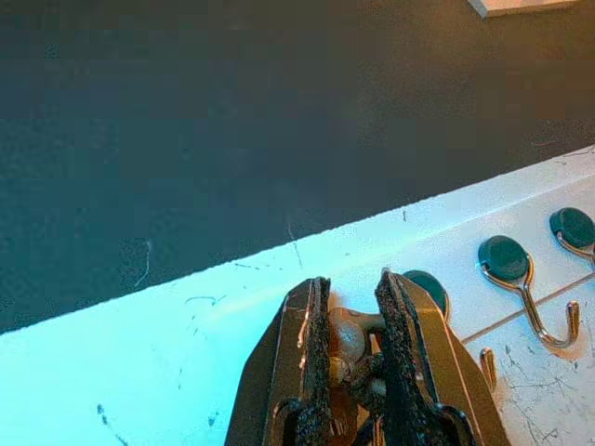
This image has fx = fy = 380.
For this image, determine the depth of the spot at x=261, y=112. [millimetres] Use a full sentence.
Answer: The distance from the camera to the spot at x=261, y=112 is 166 millimetres.
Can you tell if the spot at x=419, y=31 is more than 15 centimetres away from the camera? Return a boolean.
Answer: true
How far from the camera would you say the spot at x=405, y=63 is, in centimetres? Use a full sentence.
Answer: The z-distance from the camera to the spot at x=405, y=63 is 20.1 centimetres.
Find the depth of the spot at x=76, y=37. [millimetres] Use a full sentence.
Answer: Measured from the camera, the spot at x=76, y=37 is 157 millimetres away.
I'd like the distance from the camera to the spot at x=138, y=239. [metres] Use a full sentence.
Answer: Looking through the camera, the spot at x=138, y=239 is about 0.126 metres away.
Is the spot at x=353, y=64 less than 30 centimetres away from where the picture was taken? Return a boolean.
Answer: true
